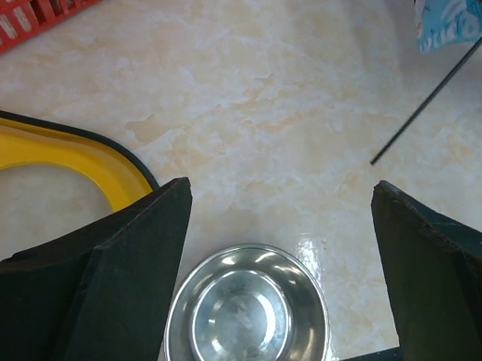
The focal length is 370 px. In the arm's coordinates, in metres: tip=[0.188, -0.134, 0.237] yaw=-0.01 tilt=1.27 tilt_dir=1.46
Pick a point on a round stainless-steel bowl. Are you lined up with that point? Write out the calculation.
Round stainless-steel bowl: at (248, 308)
Where the gripper would land if lowered straight down: (210, 247)
Gap right in the image ≈ 0.039 m
Gap up in the image ≈ -0.055 m
Image right, in the arm's axes = (cos(yaw), sin(yaw)) = (cos(-0.01), sin(-0.01)) = (1.000, -0.010)
Image up, in the arm's axes = (-sin(yaw), cos(yaw)) = (0.010, 1.000)
Move = gap right × image right + gap up × image up = 0.039 × (1.000, -0.010) + (-0.055) × (0.010, 1.000) = (0.038, -0.055) m
New position = tip + move = (0.188, -0.134) + (0.038, -0.055) = (0.226, -0.189) m
Distance to move = √(0.038² + (-0.055)²) = 0.067 m
Lined up (within 0.02 m)? 0.067 ≥ 0.02, so no
